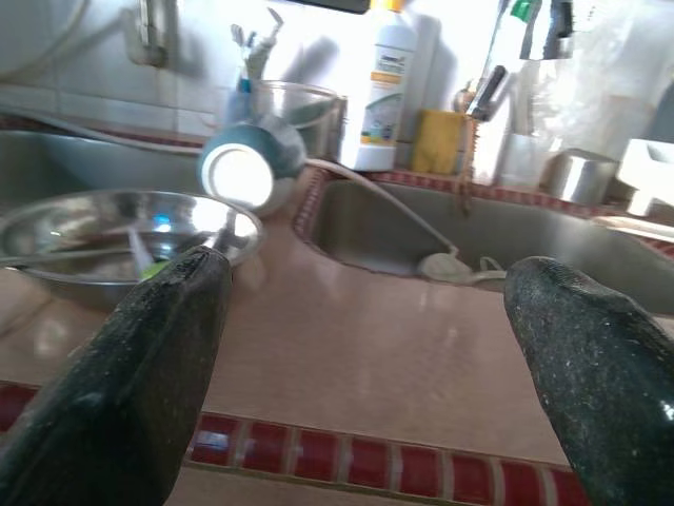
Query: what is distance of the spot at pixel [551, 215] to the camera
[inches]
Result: 23.5 inches
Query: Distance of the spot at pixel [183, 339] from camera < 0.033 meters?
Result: no
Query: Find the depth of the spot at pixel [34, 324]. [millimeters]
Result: 202 millimeters
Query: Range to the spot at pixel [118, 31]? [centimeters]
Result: 61.9 centimeters
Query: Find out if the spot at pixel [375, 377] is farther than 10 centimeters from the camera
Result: yes
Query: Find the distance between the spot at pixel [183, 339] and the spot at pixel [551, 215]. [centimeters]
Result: 62.1 centimeters
